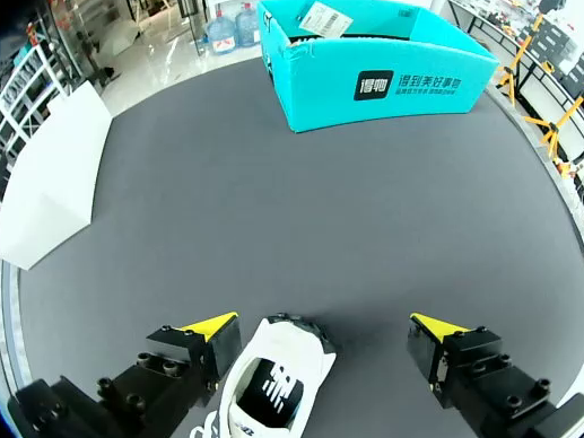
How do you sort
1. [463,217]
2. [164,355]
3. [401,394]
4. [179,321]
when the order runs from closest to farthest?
[164,355] < [401,394] < [179,321] < [463,217]

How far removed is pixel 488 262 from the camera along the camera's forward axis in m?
0.257

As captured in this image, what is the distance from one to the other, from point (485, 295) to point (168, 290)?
0.440 meters

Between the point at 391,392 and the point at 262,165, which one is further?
the point at 262,165

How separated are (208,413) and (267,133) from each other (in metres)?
0.414

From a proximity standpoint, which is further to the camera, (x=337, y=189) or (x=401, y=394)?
(x=337, y=189)

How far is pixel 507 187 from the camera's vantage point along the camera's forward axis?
11.96 inches

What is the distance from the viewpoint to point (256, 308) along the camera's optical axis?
0.867 ft

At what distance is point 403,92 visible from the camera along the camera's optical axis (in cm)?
31.2

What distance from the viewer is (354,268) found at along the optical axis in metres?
0.274

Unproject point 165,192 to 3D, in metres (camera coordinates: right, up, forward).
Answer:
(-0.202, 0.043, 0.337)

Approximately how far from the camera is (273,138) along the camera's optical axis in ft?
1.181

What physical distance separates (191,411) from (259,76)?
0.595m

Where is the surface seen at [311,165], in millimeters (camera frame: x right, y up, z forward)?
(26, 77, 335)

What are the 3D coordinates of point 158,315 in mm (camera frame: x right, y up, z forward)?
(-185, -125, 266)

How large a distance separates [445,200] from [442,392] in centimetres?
31.4

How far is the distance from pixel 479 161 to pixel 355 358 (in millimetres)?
396

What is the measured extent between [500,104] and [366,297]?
652mm

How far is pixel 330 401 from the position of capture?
0.213 m

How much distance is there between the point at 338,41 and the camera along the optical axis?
22.0 cm

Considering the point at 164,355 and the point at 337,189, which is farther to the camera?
the point at 337,189

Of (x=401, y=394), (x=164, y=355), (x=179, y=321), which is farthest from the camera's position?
(x=179, y=321)

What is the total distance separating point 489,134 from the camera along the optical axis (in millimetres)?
356
